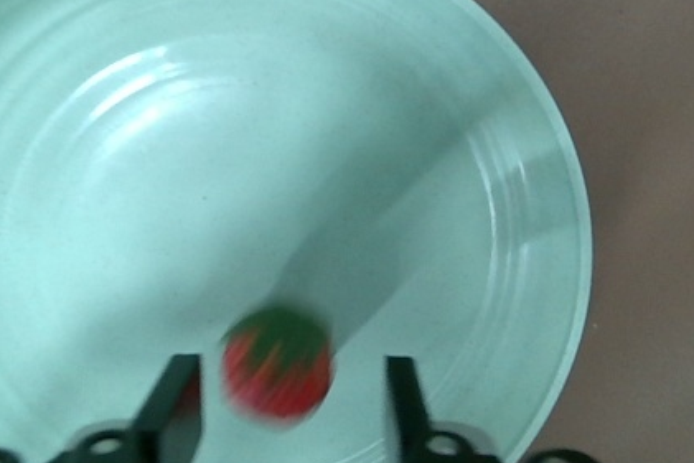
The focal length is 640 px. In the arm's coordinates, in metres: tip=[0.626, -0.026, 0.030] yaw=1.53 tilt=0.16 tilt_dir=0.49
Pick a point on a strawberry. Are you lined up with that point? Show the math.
Strawberry: at (277, 368)
Spot straight below the gripper: (290, 377)
Gap right in the picture ≈ -0.004 m
Gap up in the picture ≈ 0.002 m
Picture right, in the arm's axes = (cos(yaw), sin(yaw)) = (cos(1.53), sin(1.53)) = (0.041, 0.999)
Picture up, in the arm's axes = (-sin(yaw), cos(yaw)) = (-0.999, 0.041)
Move = gap right × picture right + gap up × picture up = -0.004 × (0.041, 0.999) + 0.002 × (-0.999, 0.041) = (-0.002, -0.004) m
Target = tip + move = (0.626, -0.026) + (-0.002, -0.004) = (0.624, -0.030) m
Length of the move = √((-0.002)² + (-0.004)²) = 0.004 m
Lined up (within 0.02 m)? 0.004 < 0.02, so yes
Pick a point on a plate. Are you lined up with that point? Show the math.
Plate: at (188, 112)
Spot straight below the gripper: (290, 377)
Gap right in the picture ≈ -0.027 m
Gap up in the picture ≈ 0.067 m
Picture right, in the arm's axes = (cos(yaw), sin(yaw)) = (cos(1.53), sin(1.53)) = (0.041, 0.999)
Picture up, in the arm's axes = (-sin(yaw), cos(yaw)) = (-0.999, 0.041)
Move = gap right × picture right + gap up × picture up = -0.027 × (0.041, 0.999) + 0.067 × (-0.999, 0.041) = (-0.068, -0.024) m
Target = tip + move = (0.626, -0.026) + (-0.068, -0.024) = (0.558, -0.050) m
Length of the move = √((-0.068)² + (-0.024)²) = 0.072 m
Lined up (within 0.02 m)? 0.072 ≥ 0.02, so no
